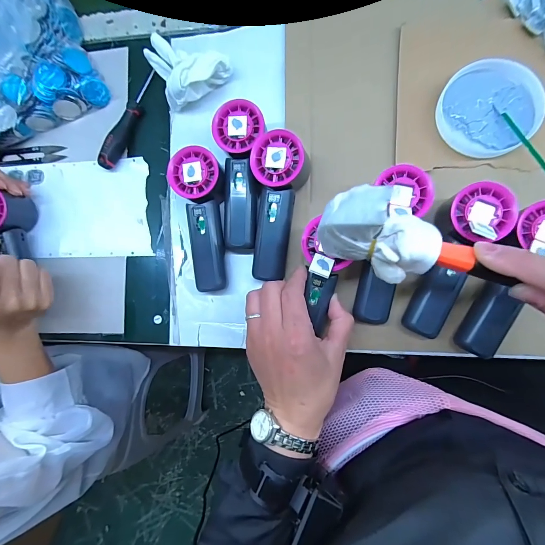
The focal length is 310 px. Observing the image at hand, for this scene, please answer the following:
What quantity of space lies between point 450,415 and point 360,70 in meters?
0.387

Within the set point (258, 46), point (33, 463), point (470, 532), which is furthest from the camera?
point (258, 46)

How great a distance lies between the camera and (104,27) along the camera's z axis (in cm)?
42.6

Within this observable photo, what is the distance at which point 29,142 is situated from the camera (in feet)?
1.382

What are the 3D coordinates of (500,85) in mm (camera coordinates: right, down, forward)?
(245, -201, 335)

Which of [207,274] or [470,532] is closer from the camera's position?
[470,532]

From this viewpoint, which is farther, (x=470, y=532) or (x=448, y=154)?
(x=448, y=154)

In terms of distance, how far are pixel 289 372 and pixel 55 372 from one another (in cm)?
31.5

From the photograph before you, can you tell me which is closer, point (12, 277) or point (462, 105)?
point (12, 277)

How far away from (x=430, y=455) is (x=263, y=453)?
160mm

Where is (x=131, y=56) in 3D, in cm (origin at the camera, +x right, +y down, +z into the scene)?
(-18.9, -28.9, 41.7)

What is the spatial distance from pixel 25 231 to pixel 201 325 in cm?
26.3

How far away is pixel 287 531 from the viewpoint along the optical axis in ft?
0.961

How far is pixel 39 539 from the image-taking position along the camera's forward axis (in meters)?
1.028

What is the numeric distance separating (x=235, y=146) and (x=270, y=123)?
7.1 cm

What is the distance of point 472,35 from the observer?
1.170ft

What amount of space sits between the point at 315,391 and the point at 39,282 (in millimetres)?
303

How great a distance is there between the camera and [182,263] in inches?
15.32

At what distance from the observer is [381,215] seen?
182mm

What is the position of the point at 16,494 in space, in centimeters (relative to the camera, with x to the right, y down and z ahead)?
(-26.7, 23.0, 32.4)

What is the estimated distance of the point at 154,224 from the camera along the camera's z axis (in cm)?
39.7

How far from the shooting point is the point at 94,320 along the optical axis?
15.78 inches

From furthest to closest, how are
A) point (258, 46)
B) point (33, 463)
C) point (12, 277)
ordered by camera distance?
point (258, 46) → point (33, 463) → point (12, 277)
